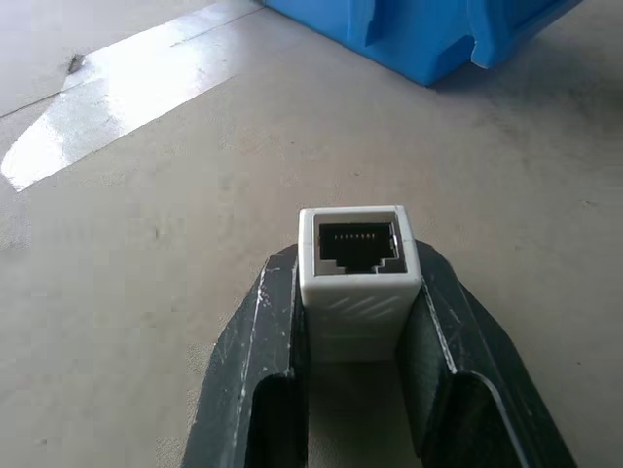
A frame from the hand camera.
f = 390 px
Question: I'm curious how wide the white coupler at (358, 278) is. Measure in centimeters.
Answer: approximately 2.1 cm

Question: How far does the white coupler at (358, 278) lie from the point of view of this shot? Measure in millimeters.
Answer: approximately 67 mm

